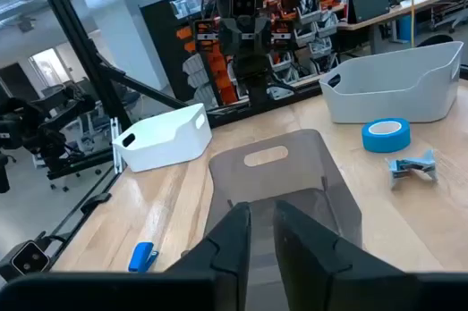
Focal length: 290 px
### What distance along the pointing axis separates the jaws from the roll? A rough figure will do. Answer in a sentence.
Projected onto the approach axis, the distance from the fingertips to the roll comes to 0.30 meters.

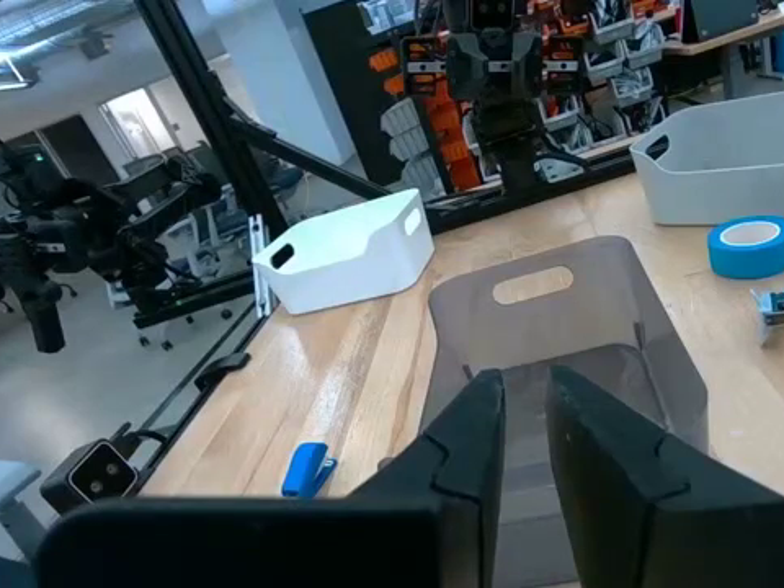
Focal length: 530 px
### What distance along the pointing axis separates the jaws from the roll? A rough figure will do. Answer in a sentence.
Projected onto the approach axis, the distance from the fingertips to the roll comes to 0.30 meters.

